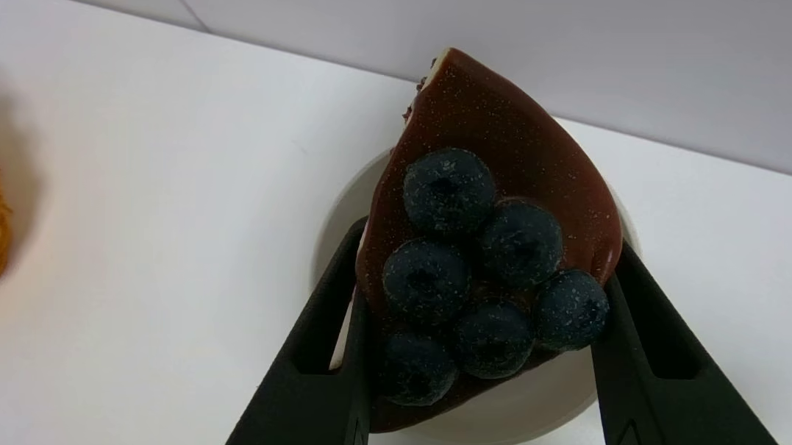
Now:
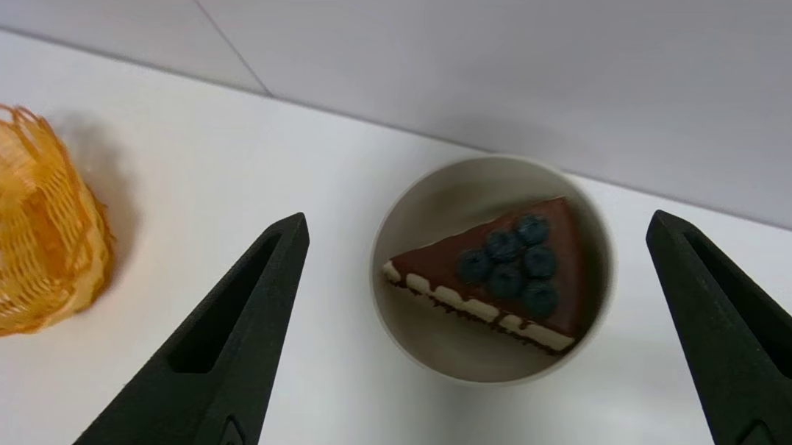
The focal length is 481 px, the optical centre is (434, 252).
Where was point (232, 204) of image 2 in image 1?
[159, 165]
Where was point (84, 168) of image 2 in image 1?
out of view
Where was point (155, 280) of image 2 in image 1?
[63, 262]
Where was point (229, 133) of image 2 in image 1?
[154, 78]
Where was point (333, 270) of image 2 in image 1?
[286, 246]
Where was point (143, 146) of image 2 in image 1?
[46, 94]
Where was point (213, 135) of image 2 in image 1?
[135, 81]
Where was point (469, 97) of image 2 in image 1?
[453, 23]
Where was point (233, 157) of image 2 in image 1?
[160, 108]
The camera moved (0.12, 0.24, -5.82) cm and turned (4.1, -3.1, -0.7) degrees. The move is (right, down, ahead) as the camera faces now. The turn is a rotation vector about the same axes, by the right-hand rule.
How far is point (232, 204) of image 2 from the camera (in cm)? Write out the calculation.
Same point in image 1: (159, 165)
Lens distortion: small
Without the rotation = (159, 165) rotated by (-4.1, 3.1, 0.7) degrees = (196, 199)
Parallax in x = 196 - 232 = -36 px
Pixels from centre = 196 - 434 = -238 px
Depth = (focal length * move right - pixels from centre * move ahead) / parallax = (481 * 0.12 - (-238) * (-5.82)) / (-36) = (57.72 - 1385.16) / (-36) = -1327.44 / (-36) = 36.9 cm
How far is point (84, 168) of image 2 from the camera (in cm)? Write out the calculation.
Same point in image 1: out of view, so can't triangulate
Depth: about 39.8 cm
